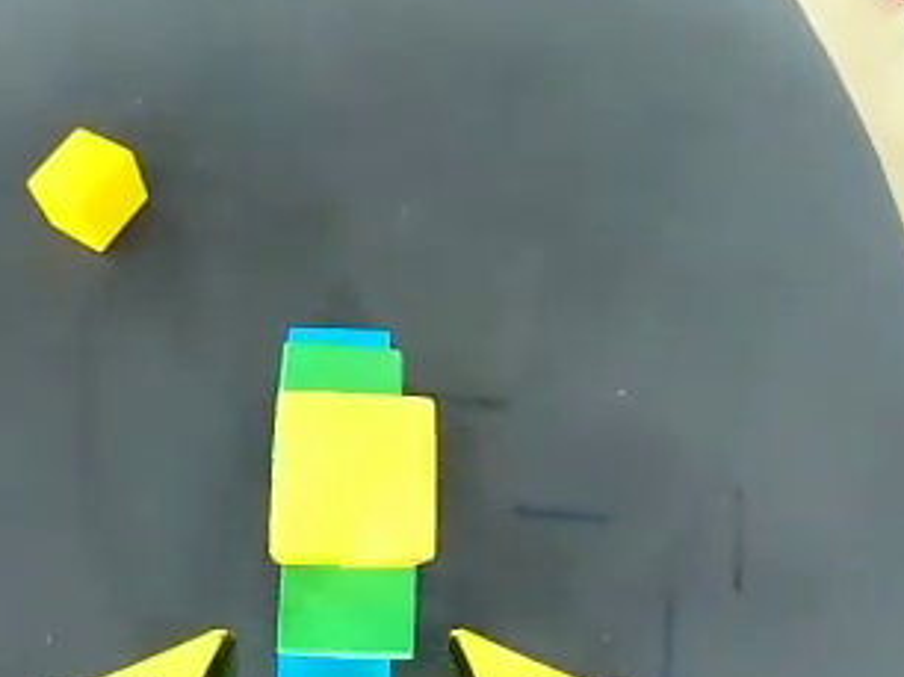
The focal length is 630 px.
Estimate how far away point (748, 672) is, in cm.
18.8
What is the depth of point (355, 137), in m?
0.244
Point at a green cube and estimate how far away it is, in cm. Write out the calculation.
Location: (332, 610)
Endpoints: (279, 613), (415, 613)
Size in pixels = 415 − 279 = 136 px
Physical size ≈ 3.0 cm
Depth = focal length × physical size ÷ size in pixels = 630 × 3.0 ÷ 136 = 13.9 cm
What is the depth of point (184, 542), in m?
0.191
